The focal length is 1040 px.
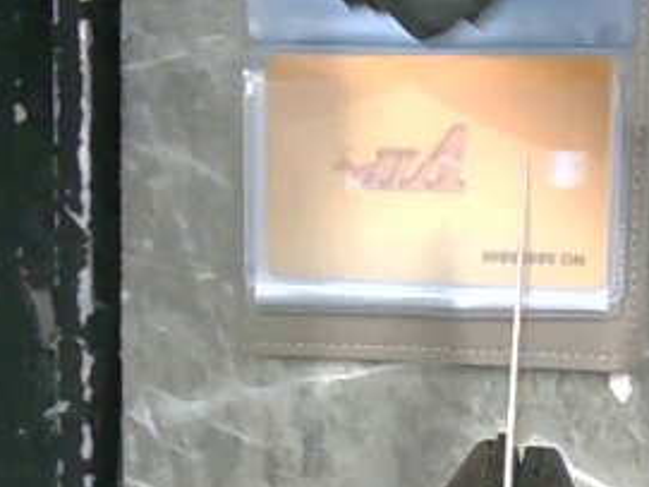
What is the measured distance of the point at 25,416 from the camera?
304 millimetres

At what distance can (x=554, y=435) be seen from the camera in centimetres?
25.4

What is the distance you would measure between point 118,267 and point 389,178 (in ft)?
0.269

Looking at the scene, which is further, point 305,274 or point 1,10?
point 1,10

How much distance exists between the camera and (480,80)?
248 mm

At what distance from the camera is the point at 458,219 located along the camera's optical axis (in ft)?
0.822

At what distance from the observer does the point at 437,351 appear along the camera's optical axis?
0.862 ft

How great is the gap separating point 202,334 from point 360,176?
0.208ft

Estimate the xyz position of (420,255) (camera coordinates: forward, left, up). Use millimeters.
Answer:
(255, -24, -3)

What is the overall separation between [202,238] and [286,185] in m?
0.032

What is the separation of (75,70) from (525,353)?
5.47 inches

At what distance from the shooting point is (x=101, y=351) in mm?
297

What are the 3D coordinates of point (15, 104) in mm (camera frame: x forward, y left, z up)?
(302, 79, 36)

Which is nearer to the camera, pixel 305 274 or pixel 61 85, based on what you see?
pixel 305 274

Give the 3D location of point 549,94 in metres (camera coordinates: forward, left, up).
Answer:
(0.242, -0.053, 0.035)

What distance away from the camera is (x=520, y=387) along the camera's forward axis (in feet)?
0.843

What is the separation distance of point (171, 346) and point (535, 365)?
0.098 meters

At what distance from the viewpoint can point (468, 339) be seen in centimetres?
25.9

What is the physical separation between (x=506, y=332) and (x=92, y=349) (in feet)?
0.374

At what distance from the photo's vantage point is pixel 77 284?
297 mm
